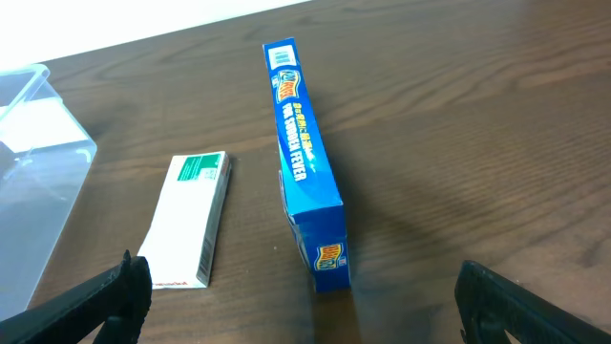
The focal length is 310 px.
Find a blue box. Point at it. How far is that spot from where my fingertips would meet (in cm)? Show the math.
Where the fingertips would meet: pixel (302, 284), depth ~ 9.5 cm
Blue box: pixel (308, 187), depth ~ 14.8 cm
Ahead = object depth - fingertip depth = 14.8 - 9.5 = 5.3 cm
Right of the fingertips ~ 0.3 cm
Down from the fingertips ~ -2.7 cm
Straight-line distance = sqrt(ahead**2 + right**2 + down**2) = sqrt(5.3**2 + 0.3**2 + (-2.7)**2) = 6.0 cm
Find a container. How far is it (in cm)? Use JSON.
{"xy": [48, 147], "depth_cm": 28.8}
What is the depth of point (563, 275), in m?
0.197
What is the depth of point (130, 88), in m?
0.434
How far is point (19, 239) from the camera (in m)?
0.242
